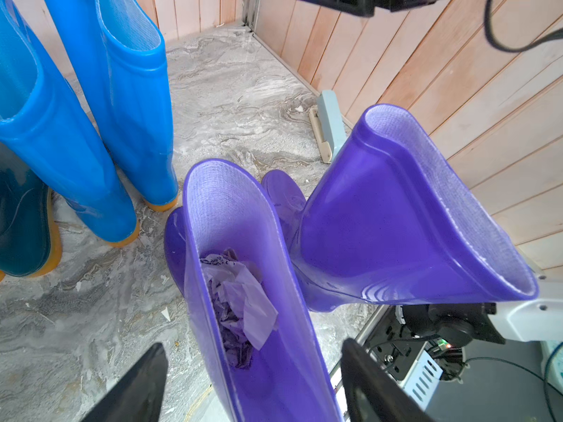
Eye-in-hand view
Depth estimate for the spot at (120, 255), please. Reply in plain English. Looks like 34.0 cm.
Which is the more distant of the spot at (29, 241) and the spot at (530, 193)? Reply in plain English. I think the spot at (530, 193).
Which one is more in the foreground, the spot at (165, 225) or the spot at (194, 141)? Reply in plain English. The spot at (165, 225), by the look of it.
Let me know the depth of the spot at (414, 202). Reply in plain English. About 19.8 cm.
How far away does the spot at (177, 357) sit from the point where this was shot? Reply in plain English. 31.2 cm or so.
